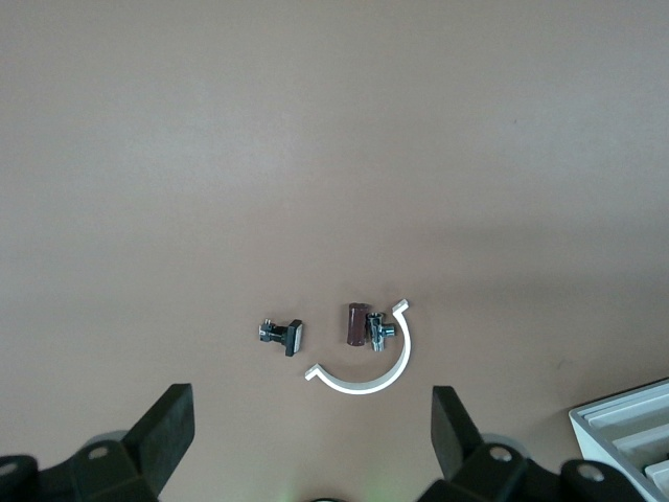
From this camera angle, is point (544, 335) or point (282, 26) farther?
point (544, 335)

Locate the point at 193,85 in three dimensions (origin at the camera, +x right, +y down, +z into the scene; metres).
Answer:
(-0.209, -0.247, 0.584)

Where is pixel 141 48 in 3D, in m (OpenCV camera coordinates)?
(-0.282, -0.297, 0.577)

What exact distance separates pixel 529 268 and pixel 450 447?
1.803 feet

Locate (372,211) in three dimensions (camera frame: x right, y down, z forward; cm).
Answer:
(5.2, -6.5, 60.8)

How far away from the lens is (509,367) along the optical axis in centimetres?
64.3

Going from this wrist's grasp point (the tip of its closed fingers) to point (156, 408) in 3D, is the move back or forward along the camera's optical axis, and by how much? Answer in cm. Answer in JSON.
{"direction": "back", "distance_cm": 3.4}

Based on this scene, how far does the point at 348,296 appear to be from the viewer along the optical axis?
2.073 ft

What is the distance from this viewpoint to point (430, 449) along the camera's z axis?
0.67 m

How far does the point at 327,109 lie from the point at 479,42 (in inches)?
9.05

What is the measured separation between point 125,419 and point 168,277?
0.27m

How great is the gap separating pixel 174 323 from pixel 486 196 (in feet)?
1.72

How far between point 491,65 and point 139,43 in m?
0.50

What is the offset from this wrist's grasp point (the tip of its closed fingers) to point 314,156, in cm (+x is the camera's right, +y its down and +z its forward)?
(-2.5, -20.8, 43.2)

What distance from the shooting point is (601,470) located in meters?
0.10

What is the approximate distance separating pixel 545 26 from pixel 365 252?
1.314 ft

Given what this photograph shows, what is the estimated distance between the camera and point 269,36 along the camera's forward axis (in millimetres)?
568

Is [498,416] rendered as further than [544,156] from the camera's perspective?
Yes

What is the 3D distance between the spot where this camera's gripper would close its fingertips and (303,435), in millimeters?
568

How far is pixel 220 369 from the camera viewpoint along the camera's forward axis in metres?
0.66

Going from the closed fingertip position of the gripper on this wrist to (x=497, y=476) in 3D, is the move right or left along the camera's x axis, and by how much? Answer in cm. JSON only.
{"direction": "right", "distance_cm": 4.9}

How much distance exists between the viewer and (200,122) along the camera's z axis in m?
0.59

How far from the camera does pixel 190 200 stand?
2.015 feet

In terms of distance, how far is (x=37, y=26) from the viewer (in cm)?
57.7
